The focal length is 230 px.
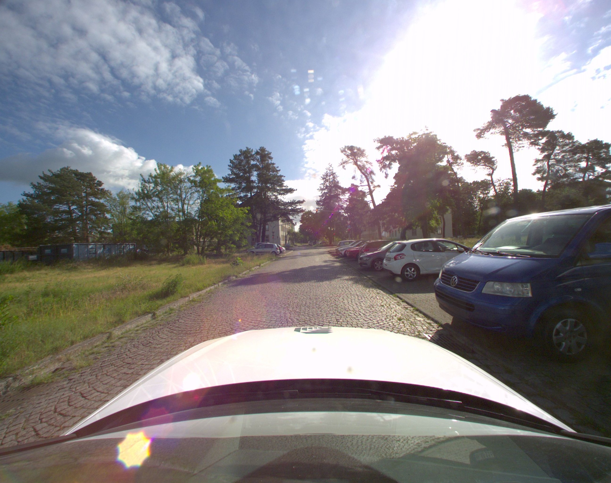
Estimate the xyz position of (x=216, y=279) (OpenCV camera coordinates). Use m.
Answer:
(-3.84, 1.60, 9.43)

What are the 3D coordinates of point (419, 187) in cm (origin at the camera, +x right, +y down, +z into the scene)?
(1195, -573, 2503)

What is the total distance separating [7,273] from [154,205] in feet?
41.9

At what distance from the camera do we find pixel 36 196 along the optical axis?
1747 inches

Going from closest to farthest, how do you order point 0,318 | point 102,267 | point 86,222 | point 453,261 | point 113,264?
point 453,261
point 0,318
point 102,267
point 113,264
point 86,222

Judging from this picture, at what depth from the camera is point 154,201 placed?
22.5 meters

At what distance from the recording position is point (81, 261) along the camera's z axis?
16617mm

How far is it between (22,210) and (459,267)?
2665 inches

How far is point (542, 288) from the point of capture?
285 cm

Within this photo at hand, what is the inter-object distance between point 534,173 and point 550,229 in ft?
207

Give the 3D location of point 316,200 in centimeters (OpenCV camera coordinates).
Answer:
(201, -1193, 7048)

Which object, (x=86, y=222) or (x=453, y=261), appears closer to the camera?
(x=453, y=261)

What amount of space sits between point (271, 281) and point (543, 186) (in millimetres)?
66428

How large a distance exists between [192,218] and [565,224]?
2522 cm

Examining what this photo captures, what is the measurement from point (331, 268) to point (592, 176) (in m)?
55.0

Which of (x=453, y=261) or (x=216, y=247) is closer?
(x=453, y=261)

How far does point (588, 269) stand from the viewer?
9.31 feet

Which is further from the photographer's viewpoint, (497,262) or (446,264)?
(446,264)

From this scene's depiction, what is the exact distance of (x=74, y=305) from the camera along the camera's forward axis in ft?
16.0

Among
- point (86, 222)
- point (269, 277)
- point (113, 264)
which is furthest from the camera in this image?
point (86, 222)

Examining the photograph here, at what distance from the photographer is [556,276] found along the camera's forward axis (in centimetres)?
284

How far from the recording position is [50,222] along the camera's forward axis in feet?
155

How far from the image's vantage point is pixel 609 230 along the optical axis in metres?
3.30
